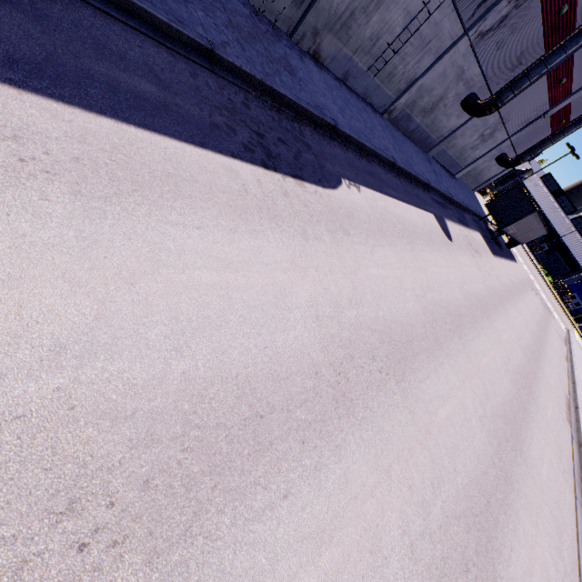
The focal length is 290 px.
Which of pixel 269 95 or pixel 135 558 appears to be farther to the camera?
pixel 269 95

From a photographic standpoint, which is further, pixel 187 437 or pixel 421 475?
pixel 421 475

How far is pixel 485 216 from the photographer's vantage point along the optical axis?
28188mm

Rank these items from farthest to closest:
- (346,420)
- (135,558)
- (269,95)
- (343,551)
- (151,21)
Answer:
(269,95)
(151,21)
(346,420)
(343,551)
(135,558)

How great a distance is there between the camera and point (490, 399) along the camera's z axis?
9.23m

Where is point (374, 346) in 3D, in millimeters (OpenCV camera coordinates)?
(1756, 1180, 6141)

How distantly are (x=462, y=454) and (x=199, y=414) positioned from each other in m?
6.37

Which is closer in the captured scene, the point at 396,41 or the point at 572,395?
the point at 396,41

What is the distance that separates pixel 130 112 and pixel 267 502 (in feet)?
18.9

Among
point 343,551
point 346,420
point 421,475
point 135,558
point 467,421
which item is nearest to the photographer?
point 135,558

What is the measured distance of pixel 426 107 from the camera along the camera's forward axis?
1836 centimetres

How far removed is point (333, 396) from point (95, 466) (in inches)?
128

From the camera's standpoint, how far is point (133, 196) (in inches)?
153

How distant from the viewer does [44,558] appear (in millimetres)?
2080

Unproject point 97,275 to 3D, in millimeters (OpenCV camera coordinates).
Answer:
(-2096, -163, 3156)

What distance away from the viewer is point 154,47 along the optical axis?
5680 millimetres

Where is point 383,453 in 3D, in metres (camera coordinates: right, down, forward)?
(1.55, 2.72, 4.88)

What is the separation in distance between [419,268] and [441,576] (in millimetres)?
8098

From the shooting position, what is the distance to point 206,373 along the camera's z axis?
3.48 meters

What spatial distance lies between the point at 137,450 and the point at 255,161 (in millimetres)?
5607

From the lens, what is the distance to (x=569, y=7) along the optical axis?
15.2 m

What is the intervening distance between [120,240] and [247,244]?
1.97 meters

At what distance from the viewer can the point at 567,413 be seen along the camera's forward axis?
16000 millimetres
